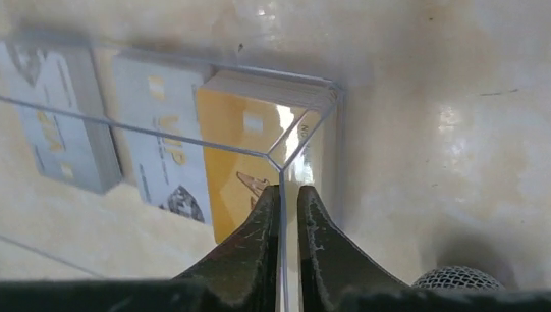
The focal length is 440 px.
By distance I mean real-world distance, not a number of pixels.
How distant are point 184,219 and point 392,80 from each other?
6.29 inches

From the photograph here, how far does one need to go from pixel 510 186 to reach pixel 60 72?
0.224 meters

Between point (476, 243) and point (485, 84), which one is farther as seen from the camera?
point (476, 243)

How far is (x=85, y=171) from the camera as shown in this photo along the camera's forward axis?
0.875 feet

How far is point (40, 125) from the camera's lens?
266 millimetres

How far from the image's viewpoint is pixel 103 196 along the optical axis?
29.9cm

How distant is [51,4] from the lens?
229 millimetres

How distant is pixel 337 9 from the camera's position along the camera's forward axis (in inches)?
6.39

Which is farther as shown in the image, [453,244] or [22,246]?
[22,246]

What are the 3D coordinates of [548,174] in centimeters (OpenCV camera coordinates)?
(10.2, 0.7, 15.8)

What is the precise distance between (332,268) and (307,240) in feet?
0.054

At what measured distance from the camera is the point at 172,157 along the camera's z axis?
22.5 centimetres

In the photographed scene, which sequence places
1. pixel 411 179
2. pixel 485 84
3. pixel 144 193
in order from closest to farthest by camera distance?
pixel 485 84, pixel 411 179, pixel 144 193

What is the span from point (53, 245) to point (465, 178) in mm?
326

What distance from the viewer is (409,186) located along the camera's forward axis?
0.616 ft

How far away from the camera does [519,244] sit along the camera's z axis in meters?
0.178

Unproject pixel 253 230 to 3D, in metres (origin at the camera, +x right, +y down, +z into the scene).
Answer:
(-0.005, 0.017, 0.101)

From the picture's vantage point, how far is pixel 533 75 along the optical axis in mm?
143

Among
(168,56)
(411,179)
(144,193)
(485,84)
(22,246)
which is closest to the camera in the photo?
(485,84)

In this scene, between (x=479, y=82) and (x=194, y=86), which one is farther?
(x=194, y=86)

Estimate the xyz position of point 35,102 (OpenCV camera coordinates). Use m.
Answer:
(-0.137, -0.031, 0.259)

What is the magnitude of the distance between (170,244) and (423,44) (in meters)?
0.207

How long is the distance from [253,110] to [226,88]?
0.054 ft
